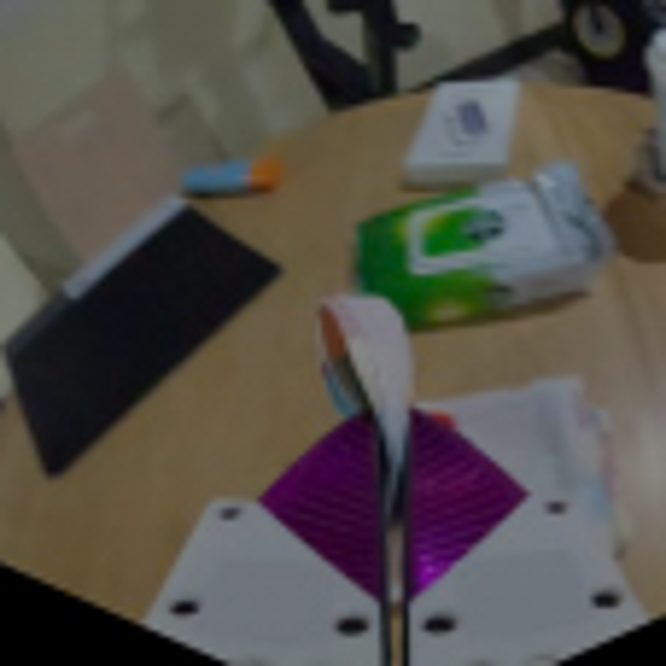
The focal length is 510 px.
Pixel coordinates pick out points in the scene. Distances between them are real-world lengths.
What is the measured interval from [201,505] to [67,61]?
179.9 cm

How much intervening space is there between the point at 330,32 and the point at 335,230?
5.465 feet

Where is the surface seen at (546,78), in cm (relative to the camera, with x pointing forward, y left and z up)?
(206.8, -101.5, 118.5)

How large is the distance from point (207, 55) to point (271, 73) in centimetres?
28.1

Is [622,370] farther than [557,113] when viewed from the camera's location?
No

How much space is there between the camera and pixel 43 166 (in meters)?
1.12

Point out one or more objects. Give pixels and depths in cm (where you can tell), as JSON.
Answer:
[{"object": "green-and-white wipes pack", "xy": [452, 254], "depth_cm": 39.9}, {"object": "white box", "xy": [470, 131], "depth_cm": 52.1}, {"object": "towel", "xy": [370, 359]}]

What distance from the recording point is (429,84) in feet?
7.06

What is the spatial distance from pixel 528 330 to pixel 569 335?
33mm

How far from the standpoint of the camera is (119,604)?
33.4cm

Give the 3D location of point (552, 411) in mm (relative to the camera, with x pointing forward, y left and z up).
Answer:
(296, -133, -54)

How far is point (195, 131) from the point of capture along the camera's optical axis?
6.191 feet

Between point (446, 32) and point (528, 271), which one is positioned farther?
point (446, 32)

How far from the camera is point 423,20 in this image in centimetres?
193.9

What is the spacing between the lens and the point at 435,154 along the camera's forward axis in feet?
1.69

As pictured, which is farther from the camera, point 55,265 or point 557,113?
point 55,265

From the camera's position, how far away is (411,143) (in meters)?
0.59

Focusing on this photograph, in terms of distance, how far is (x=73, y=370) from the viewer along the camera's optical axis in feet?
1.66
